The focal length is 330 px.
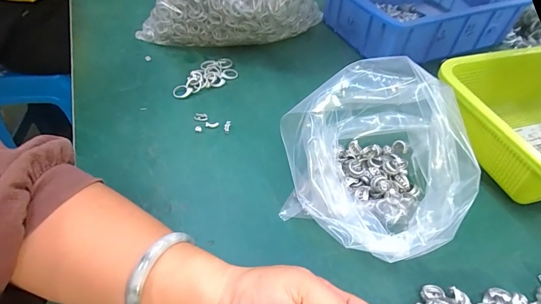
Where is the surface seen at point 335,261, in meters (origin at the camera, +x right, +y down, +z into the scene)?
(0.058, 0.098, 0.292)

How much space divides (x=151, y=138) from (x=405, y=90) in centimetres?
27.8

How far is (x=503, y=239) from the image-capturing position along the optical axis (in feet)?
1.040

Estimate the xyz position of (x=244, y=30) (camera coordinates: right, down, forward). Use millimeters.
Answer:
(-37, -172, 461)

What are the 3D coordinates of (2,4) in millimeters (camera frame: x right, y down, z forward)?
(-584, -321, 709)

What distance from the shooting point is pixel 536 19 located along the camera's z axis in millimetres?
584

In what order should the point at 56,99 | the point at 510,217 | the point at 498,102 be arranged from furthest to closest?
the point at 56,99
the point at 498,102
the point at 510,217

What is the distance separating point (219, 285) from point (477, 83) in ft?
1.285

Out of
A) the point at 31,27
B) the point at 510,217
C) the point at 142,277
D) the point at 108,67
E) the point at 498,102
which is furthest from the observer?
the point at 31,27

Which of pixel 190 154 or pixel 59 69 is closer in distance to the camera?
pixel 190 154

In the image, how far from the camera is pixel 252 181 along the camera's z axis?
1.134ft

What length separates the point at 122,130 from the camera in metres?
0.388

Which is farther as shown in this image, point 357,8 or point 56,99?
point 56,99

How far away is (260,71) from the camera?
0.484m

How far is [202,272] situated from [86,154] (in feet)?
0.727

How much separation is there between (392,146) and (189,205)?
23.8 cm

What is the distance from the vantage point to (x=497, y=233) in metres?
0.322

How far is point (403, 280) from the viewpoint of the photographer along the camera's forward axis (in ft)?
0.935

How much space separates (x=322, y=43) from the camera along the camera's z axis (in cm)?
55.5

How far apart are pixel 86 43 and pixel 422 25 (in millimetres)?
517

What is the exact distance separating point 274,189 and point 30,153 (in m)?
0.210

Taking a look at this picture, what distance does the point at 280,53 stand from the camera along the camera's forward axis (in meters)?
0.529
